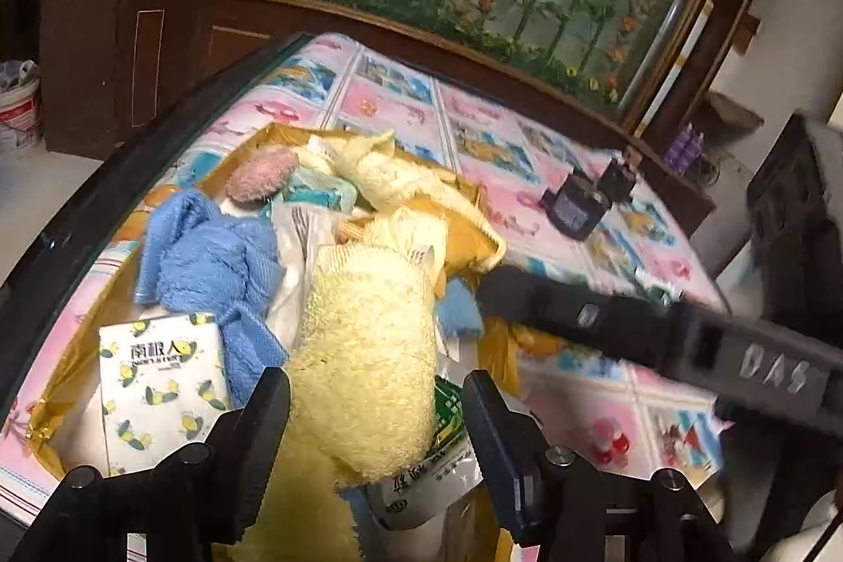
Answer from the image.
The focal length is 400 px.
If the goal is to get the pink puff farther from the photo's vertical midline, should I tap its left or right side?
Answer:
right
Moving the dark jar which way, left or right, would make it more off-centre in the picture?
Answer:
right
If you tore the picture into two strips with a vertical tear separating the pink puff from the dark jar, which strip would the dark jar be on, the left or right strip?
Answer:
right
